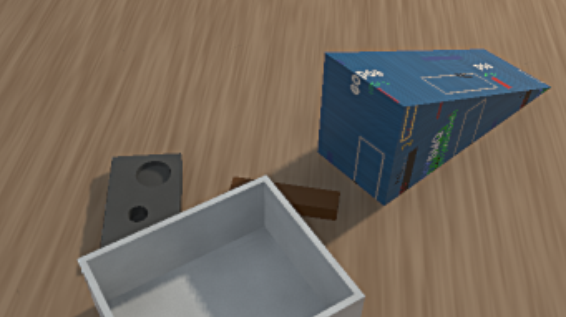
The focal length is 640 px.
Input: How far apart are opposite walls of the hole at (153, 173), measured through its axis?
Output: 21 millimetres.
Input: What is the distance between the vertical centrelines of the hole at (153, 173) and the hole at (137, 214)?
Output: 31 millimetres.
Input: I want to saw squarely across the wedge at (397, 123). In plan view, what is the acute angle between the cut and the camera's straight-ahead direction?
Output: 41 deg.
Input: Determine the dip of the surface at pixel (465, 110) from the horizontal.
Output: 90 deg.
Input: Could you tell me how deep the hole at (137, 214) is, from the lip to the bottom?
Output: 8 millimetres.
